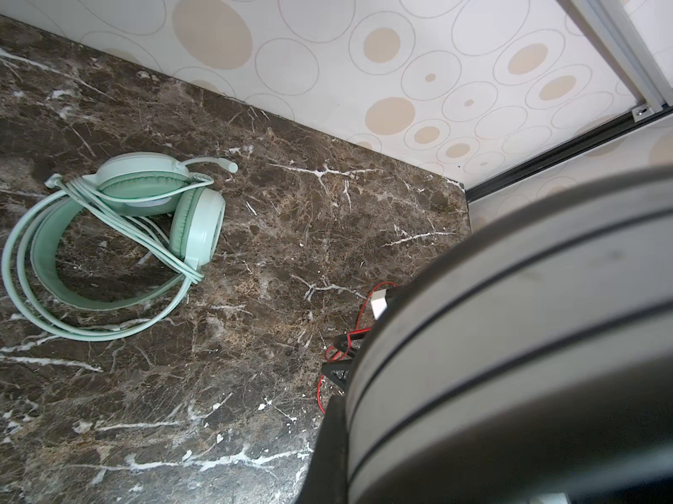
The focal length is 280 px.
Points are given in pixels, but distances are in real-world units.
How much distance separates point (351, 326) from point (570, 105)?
24.00 inches

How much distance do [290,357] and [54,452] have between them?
0.28 m

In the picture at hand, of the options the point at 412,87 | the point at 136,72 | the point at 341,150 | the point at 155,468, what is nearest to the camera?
the point at 155,468

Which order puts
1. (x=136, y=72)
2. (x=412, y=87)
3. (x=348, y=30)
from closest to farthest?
1. (x=348, y=30)
2. (x=136, y=72)
3. (x=412, y=87)

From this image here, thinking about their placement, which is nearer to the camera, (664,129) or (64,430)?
(64,430)

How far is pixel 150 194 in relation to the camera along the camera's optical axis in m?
0.34

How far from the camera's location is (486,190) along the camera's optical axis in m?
0.84

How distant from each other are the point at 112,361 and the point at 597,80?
87.1cm

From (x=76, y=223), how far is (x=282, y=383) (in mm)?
340

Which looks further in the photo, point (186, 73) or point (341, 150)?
point (341, 150)

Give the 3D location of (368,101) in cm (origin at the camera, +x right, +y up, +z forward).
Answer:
(6.4, 27.3, 54.6)

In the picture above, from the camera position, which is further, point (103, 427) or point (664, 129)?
point (664, 129)

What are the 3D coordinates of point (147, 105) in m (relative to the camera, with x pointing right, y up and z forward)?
(-0.284, 0.208, 0.448)

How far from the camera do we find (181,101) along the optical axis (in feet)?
1.56

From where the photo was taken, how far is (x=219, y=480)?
38.9 cm

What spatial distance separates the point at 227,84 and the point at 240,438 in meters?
0.53

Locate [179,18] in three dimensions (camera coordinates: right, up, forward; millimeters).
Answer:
(-213, 299, 402)

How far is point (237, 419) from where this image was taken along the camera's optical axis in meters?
0.41

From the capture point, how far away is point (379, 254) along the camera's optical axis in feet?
2.01

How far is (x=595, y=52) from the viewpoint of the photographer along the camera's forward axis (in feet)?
1.43

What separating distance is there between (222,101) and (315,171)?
0.644ft

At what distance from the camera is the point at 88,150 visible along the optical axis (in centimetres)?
40.1

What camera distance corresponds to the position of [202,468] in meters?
0.38
